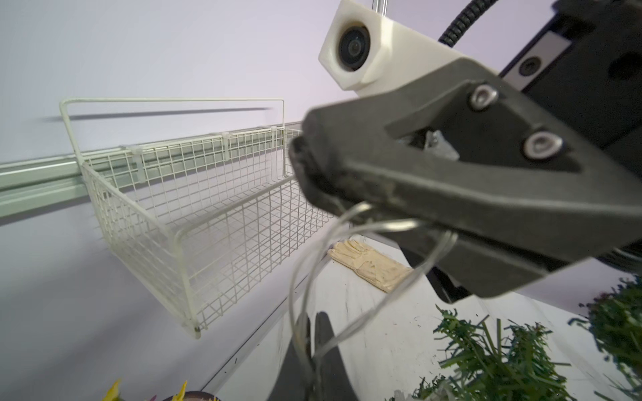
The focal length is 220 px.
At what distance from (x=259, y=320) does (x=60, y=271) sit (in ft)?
1.23

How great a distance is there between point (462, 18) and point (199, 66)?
272 mm

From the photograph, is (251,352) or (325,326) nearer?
(325,326)

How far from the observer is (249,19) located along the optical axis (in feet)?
1.03

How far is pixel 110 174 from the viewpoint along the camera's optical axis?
0.20m

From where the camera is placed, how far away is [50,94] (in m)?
0.18

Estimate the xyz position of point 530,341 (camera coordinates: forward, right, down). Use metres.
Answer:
(0.155, 0.148, 0.093)

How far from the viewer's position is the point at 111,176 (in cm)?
20.4

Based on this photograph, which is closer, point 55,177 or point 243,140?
point 55,177

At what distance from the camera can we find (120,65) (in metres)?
0.21

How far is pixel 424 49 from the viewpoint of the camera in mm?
108

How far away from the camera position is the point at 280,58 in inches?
14.90

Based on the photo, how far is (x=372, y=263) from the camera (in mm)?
687

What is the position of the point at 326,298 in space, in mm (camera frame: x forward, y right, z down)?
(574, 27, 242)

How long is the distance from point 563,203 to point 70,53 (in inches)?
12.20

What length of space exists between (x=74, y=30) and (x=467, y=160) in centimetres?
29.6

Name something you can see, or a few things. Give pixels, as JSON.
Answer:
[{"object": "string lights", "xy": [392, 225]}]

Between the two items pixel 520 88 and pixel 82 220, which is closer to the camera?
pixel 520 88
